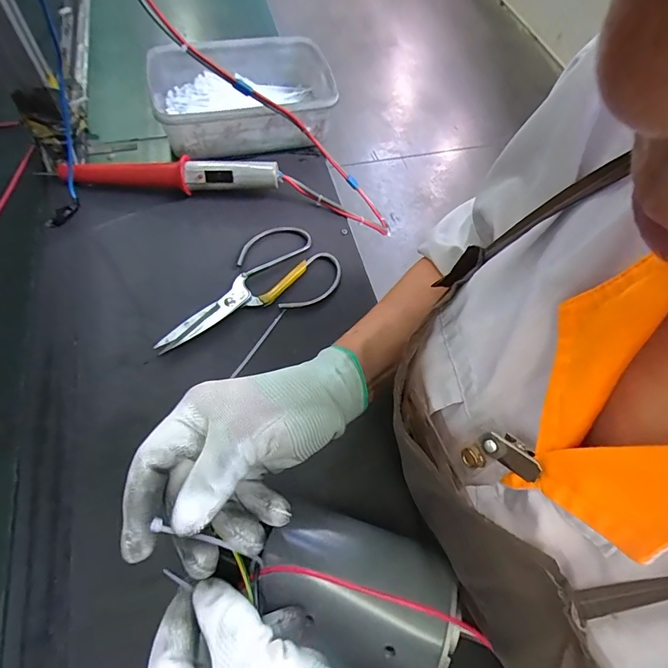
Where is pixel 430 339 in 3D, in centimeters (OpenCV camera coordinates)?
(5.5, 0.3, 24.0)

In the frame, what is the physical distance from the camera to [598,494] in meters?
0.150

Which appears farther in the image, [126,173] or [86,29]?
[86,29]

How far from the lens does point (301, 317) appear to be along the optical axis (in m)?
0.442

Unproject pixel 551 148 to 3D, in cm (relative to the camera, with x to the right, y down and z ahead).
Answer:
(11.0, -9.4, 21.6)

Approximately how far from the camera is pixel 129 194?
51.7cm

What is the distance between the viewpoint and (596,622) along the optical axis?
0.505 feet

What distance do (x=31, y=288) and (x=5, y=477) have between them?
0.641 feet

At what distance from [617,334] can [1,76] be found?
62.1 cm

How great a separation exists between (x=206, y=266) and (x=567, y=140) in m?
0.373

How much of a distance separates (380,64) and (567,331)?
2.611 metres

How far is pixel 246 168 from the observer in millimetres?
488

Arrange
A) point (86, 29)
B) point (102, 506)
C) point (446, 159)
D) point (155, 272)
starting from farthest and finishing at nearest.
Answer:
point (446, 159) → point (86, 29) → point (155, 272) → point (102, 506)

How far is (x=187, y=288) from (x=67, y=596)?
28.8cm

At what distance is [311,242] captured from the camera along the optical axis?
49.0 centimetres

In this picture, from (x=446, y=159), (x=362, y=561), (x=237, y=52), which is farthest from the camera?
(x=446, y=159)

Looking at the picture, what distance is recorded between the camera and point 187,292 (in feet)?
1.522

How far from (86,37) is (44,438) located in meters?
0.870

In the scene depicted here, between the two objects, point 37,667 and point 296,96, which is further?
point 296,96

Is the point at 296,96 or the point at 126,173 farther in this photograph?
the point at 296,96

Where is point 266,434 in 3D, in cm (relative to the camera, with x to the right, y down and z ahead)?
(-3.8, 5.7, 24.0)

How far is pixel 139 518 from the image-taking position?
0.763 ft

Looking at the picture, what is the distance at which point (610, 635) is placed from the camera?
0.491ft
